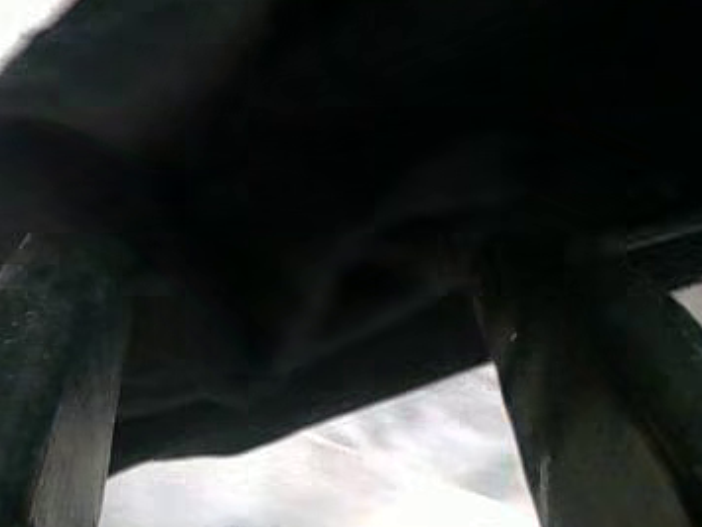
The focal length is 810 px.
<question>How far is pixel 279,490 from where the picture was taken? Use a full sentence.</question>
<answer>Along the camera's viewing axis, pixel 279,490 is 75.0 centimeters out.</answer>
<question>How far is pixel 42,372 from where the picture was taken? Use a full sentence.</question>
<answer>Along the camera's viewing axis, pixel 42,372 is 6.3 centimeters out.</answer>
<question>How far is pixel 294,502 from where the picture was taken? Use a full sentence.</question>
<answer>Along the camera's viewing axis, pixel 294,502 is 74.5 centimeters out.</answer>
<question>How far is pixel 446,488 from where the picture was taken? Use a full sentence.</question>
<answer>Along the camera's viewing axis, pixel 446,488 is 83.9 centimeters out.</answer>
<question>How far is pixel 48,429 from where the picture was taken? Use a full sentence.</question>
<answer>Along the camera's viewing axis, pixel 48,429 is 6.0 centimeters out.</answer>
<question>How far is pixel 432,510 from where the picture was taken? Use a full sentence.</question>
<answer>Along the camera's viewing axis, pixel 432,510 is 82.3 centimeters out.</answer>
